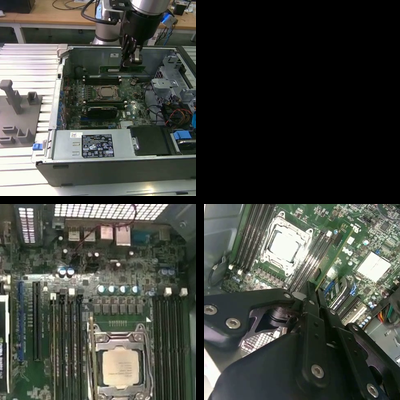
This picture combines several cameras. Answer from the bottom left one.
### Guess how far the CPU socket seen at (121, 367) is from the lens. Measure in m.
0.323 meters

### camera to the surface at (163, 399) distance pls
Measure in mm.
332 millimeters

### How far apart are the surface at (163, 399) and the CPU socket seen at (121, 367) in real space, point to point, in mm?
66 millimeters

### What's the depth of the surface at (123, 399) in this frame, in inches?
12.6 inches

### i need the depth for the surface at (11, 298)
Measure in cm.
24.9 centimeters

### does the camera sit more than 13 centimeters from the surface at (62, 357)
yes

